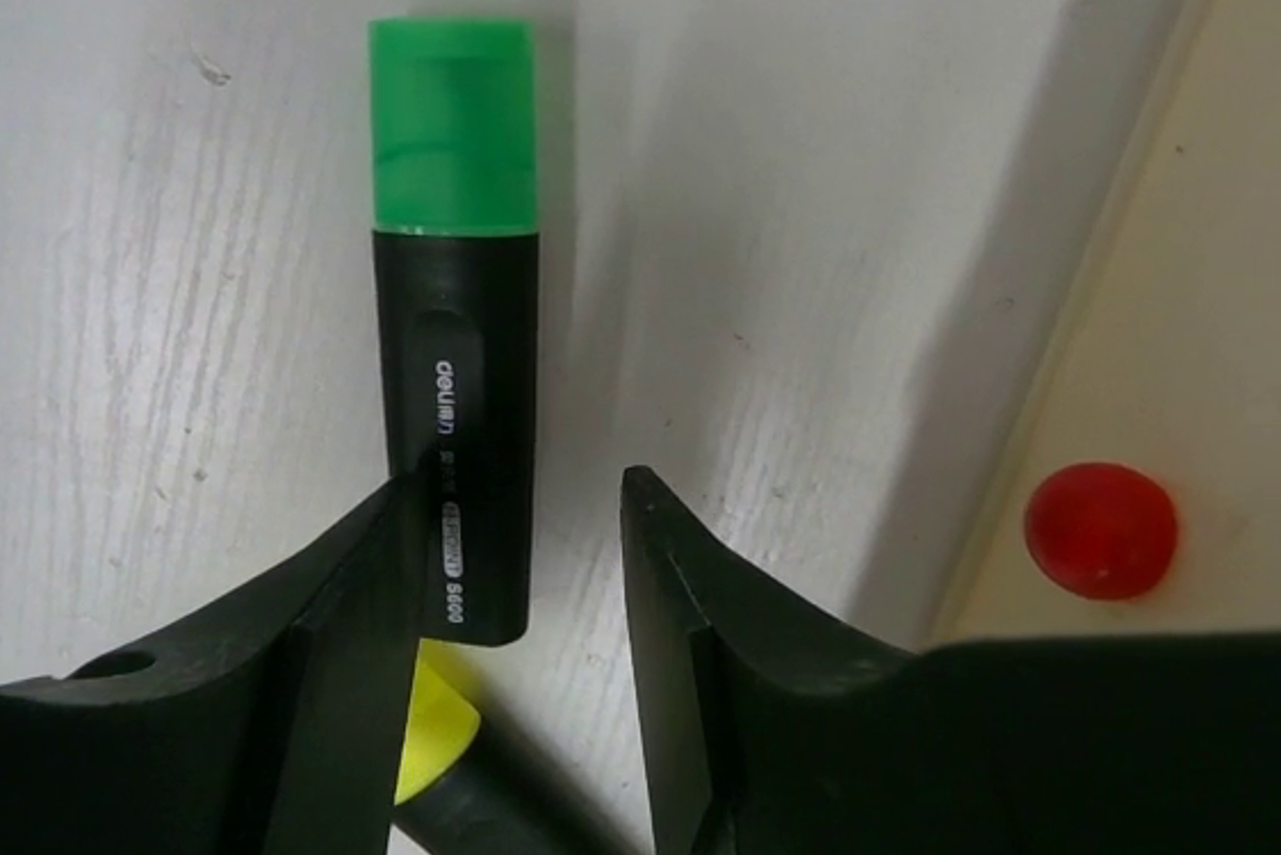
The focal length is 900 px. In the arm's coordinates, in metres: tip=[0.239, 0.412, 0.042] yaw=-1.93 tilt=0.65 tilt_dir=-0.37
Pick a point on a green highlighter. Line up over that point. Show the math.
Green highlighter: at (452, 83)
Where the gripper would land: (524, 490)
Offset right in the picture ≈ -0.009 m
Offset up in the picture ≈ 0.064 m
Picture right, in the arm's axes = (cos(yaw), sin(yaw)) = (cos(-1.93), sin(-1.93)) = (-0.352, -0.936)
Picture up, in the arm's axes = (-sin(yaw), cos(yaw)) = (0.936, -0.352)
Move = offset right × picture right + offset up × picture up = -0.009 × (-0.352, -0.936) + 0.064 × (0.936, -0.352) = (0.063, -0.014) m
Target = tip + move = (0.239, 0.412) + (0.063, -0.014) = (0.302, 0.398) m
Distance to move = √(0.063² + (-0.014)²) = 0.065 m
Lined up to begin with (within 0.02 m)? 0.065 ≥ 0.02, so no
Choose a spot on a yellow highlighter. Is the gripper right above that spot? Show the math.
Yellow highlighter: at (477, 801)
Where the gripper would land: (524, 490)
Offset right in the picture ≈ -0.010 m
Offset up in the picture ≈ -0.062 m
Picture right, in the arm's axes = (cos(yaw), sin(yaw)) = (cos(-1.93), sin(-1.93)) = (-0.352, -0.936)
Picture up, in the arm's axes = (-sin(yaw), cos(yaw)) = (0.936, -0.352)
Move = offset right × picture right + offset up × picture up = -0.010 × (-0.352, -0.936) + (-0.062) × (0.936, -0.352) = (-0.055, 0.031) m
Target = tip + move = (0.239, 0.412) + (-0.055, 0.031) = (0.184, 0.443) m
Distance to move = √((-0.055)² + 0.031²) = 0.063 m
Lined up (within 0.02 m)? 0.063 ≥ 0.02, so no
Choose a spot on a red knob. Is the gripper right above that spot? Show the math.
Red knob: at (1102, 527)
Where the gripper would land: (524, 490)
Offset right in the picture ≈ 0.078 m
Offset up in the picture ≈ 0.005 m (measured in the arm's xy plane; from this camera angle, the point appears below the landing spot)
Picture right, in the arm's axes = (cos(yaw), sin(yaw)) = (cos(-1.93), sin(-1.93)) = (-0.352, -0.936)
Picture up, in the arm's axes = (-sin(yaw), cos(yaw)) = (0.936, -0.352)
Move = offset right × picture right + offset up × picture up = 0.078 × (-0.352, -0.936) + 0.005 × (0.936, -0.352) = (-0.023, -0.075) m
Target = tip + move = (0.239, 0.412) + (-0.023, -0.075) = (0.216, 0.337) m
Distance to move = √((-0.023)² + (-0.075)²) = 0.078 m
Lined up (within 0.02 m)? 0.078 ≥ 0.02, so no
